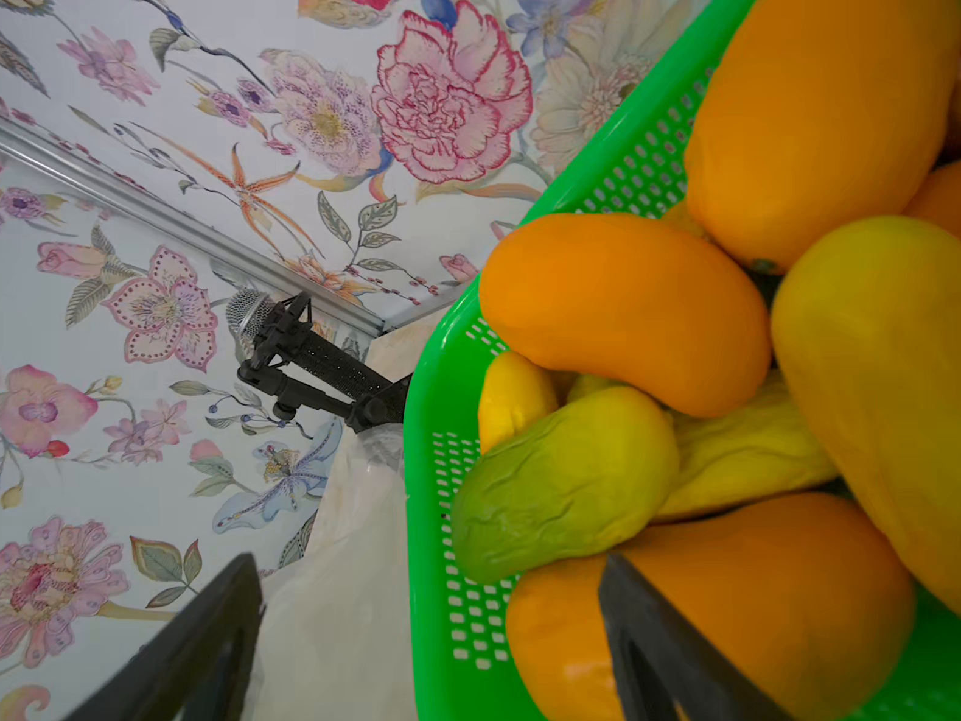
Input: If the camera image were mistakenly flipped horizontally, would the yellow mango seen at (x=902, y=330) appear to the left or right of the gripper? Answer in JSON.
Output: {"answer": "left"}
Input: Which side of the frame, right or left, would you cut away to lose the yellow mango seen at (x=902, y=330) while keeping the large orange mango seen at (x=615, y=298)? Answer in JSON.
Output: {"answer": "right"}
